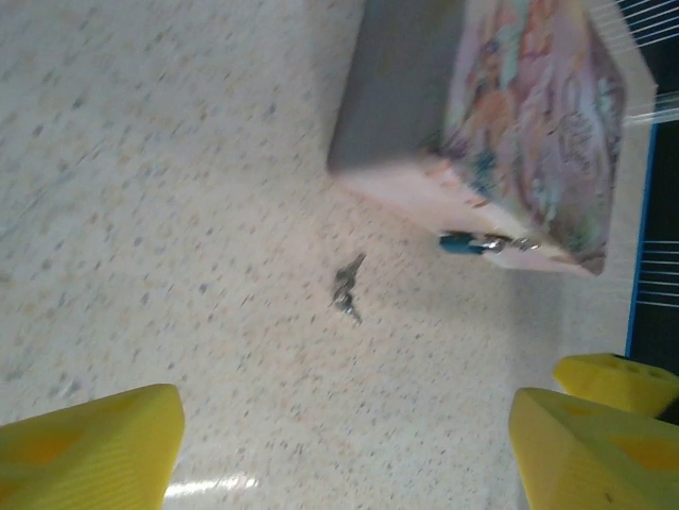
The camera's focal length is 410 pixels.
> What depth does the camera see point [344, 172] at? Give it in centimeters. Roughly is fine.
25 centimeters
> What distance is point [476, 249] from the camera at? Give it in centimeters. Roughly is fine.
30 centimeters
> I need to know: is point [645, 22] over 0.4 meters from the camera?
yes
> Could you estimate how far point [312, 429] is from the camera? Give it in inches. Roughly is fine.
10 inches
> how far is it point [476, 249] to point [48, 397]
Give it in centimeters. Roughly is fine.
26 centimeters
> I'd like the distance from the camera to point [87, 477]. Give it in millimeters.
61 millimeters
